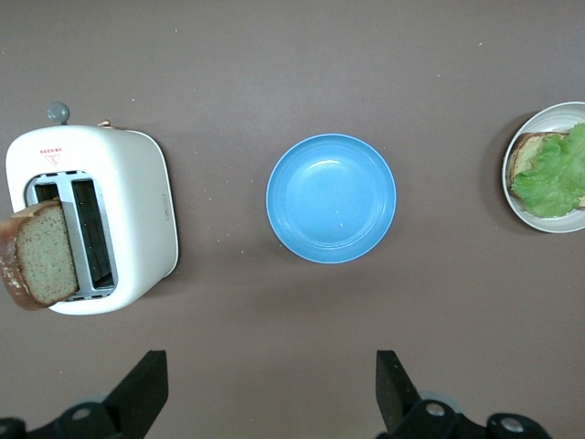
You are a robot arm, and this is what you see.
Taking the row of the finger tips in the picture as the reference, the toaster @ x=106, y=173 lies above it.
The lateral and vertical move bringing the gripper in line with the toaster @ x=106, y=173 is 20.1 cm to the left and 9.8 cm up.
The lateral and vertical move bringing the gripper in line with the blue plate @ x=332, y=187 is 6.7 cm to the right and 8.3 cm up.
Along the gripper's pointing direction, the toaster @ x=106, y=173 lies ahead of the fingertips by 23.8 cm.
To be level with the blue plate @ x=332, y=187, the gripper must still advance 39.8 cm.
